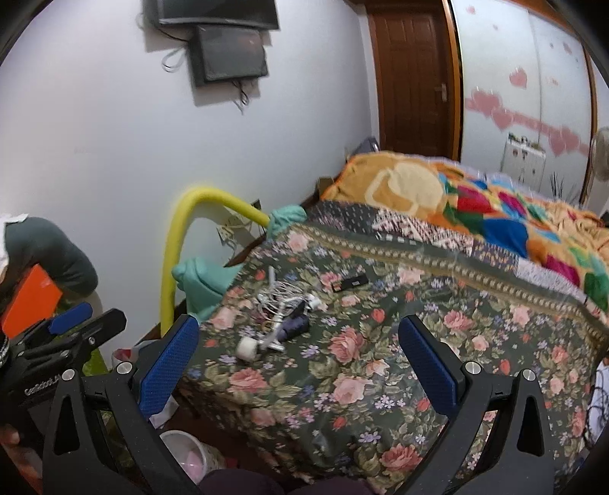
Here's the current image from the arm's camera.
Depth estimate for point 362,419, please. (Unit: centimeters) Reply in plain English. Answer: 25 cm from the camera.
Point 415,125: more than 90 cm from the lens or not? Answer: yes
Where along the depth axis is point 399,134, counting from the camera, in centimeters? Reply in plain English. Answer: The depth is 231 cm.
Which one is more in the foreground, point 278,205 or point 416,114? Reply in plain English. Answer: Point 278,205 is the nearer one.
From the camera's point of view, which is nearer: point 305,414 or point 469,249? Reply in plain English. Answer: That would be point 305,414.
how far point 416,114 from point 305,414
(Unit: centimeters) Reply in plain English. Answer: That's roughly 284 cm.
